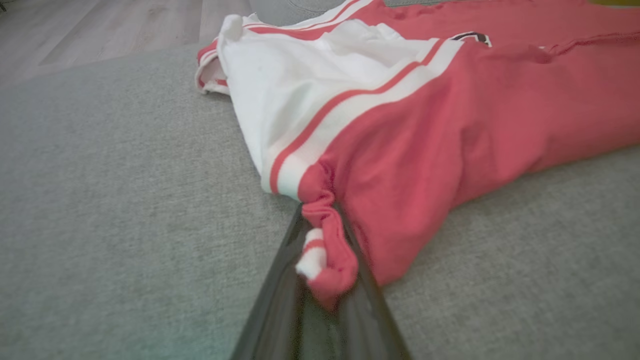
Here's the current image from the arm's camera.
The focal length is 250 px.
Prompt: Of the surface at column 127, row 62 and the surface at column 548, row 127, which one is farther from the camera? Format: JSON
Response: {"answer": "surface at column 127, row 62"}

Prompt: How far away from the viewer does the surface at column 200, row 340 sit in mm? Roughly is fine. Format: JSON
Response: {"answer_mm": 72}

Prompt: What is the distance between the camera and the surface at column 307, row 38 in mm? Roughly is fine. Format: JSON
Response: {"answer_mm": 182}

Prompt: What distance is the surface at column 167, row 260 from the camera at in mm? Roughly is fine. Format: JSON
Response: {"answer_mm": 87}

Prompt: Next, the distance between the surface at column 548, row 127 and the surface at column 274, row 74. Report lengths in mm. Roughly is fine. Format: JSON
Response: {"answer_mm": 119}

Prompt: What's the camera depth reading for the surface at column 274, row 74 in mm? Roughly is fine. Format: JSON
Response: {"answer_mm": 111}

Prompt: what's the real distance the surface at column 247, row 225 to the surface at column 127, row 62
Report lengths in mm. Roughly is fine. Format: JSON
Response: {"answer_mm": 214}

Prompt: distance camera the surface at column 247, row 225
Report lengths in mm. Roughly is fine. Format: JSON
Response: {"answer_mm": 94}

